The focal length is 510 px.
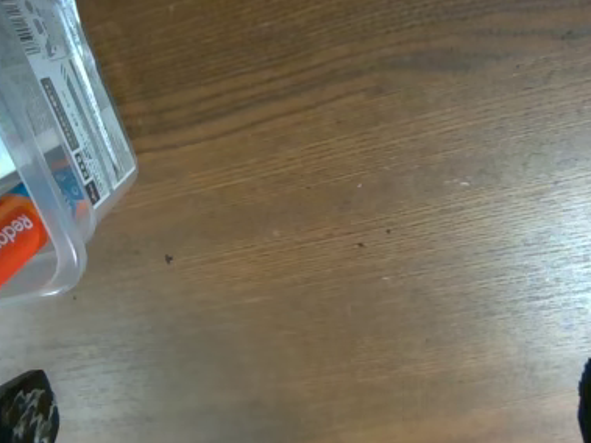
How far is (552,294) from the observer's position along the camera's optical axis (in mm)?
295

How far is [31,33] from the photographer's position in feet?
0.660

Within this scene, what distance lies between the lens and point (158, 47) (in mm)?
254

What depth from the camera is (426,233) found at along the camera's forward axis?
11.23 inches

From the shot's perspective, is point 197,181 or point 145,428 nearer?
point 197,181

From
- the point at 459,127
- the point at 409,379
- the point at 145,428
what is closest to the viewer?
the point at 459,127

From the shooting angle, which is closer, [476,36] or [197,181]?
[476,36]

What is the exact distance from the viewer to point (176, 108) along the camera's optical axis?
10.49 inches

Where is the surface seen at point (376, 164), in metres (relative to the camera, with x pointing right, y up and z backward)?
(0.043, 0.030, -0.270)

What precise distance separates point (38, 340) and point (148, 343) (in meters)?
0.079

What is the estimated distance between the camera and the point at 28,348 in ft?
1.151

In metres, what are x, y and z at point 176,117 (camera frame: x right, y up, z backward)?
(-0.063, 0.055, -0.269)

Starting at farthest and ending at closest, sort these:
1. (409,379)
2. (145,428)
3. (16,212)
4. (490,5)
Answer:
(145,428)
(409,379)
(490,5)
(16,212)

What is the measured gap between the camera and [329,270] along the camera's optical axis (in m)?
0.301

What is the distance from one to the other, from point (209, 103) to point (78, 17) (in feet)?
0.251

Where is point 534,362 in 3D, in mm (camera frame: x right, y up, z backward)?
(150, -89, -317)

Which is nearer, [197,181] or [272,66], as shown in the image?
[272,66]

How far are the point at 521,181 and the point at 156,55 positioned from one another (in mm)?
201

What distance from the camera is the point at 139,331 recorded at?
335 mm

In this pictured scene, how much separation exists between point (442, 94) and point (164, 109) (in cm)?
14.4

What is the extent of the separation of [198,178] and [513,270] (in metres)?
0.187

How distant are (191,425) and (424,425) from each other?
0.166 meters

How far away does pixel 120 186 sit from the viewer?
0.836 feet
